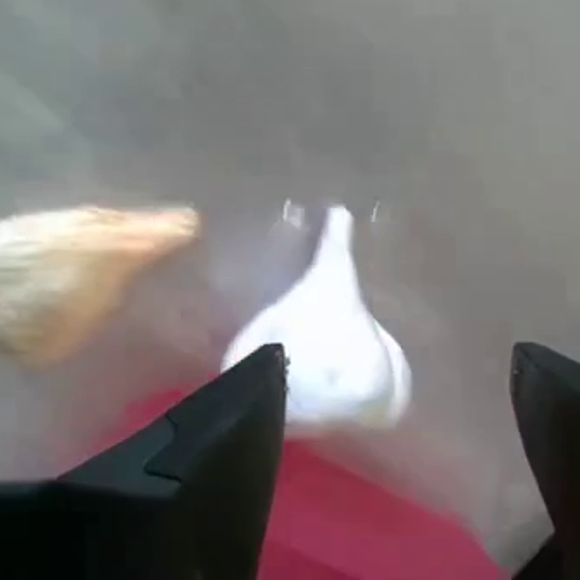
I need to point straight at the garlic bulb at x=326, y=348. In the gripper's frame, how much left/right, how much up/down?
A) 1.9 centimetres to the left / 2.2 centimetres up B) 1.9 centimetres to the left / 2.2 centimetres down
B) 1.9 centimetres to the left / 2.2 centimetres down
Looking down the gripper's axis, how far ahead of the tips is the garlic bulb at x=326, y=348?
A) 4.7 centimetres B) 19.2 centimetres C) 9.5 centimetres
A) 4.7 centimetres
